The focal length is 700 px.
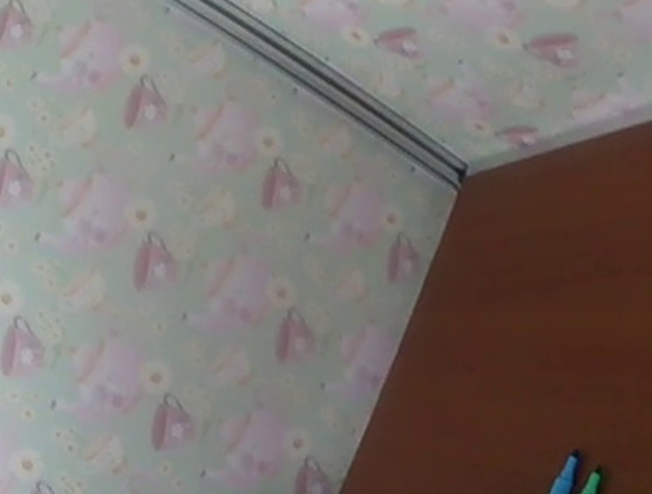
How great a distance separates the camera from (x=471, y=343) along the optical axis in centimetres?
72.8

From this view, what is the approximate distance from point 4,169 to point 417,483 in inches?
22.23

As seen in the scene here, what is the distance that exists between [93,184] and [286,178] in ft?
0.80

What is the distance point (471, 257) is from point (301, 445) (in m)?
0.31

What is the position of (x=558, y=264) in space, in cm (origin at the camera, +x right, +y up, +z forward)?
(22.9, -1.8, 66.9)

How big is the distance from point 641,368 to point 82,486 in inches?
23.67

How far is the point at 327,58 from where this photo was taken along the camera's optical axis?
2.860ft

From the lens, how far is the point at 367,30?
2.570 feet

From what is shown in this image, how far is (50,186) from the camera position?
0.76m

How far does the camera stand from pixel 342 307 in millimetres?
895

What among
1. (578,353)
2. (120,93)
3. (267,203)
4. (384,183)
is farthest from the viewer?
(384,183)

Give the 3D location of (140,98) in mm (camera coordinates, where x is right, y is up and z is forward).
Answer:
(-224, 176, 808)

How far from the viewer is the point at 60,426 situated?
2.405ft

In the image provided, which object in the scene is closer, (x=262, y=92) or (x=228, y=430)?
(x=228, y=430)

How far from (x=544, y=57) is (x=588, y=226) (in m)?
0.18

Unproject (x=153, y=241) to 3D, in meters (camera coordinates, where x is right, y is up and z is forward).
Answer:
(-0.201, 0.006, 0.802)

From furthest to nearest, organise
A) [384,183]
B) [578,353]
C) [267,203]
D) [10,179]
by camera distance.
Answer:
[384,183], [267,203], [10,179], [578,353]

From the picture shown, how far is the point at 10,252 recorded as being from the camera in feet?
2.39

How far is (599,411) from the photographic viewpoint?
1.723 ft

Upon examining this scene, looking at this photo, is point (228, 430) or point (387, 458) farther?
point (228, 430)

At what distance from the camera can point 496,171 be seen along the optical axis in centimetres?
85.5

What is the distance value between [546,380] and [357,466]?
0.29 m

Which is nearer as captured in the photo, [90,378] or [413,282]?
[90,378]
